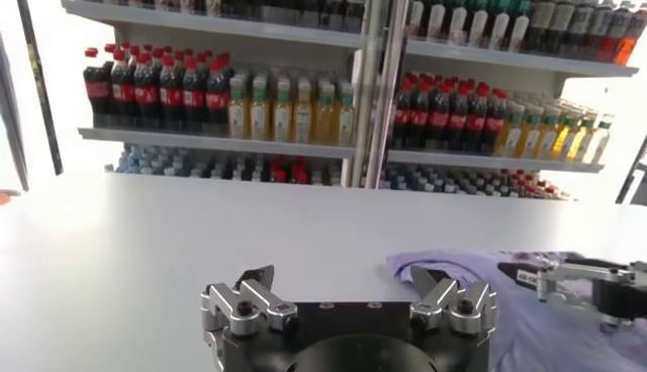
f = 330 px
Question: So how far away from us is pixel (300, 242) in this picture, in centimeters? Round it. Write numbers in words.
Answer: Forty-six centimetres.

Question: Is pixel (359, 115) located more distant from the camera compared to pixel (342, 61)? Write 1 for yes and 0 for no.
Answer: 0

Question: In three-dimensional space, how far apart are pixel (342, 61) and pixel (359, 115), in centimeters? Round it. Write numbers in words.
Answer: Thirty-nine centimetres.

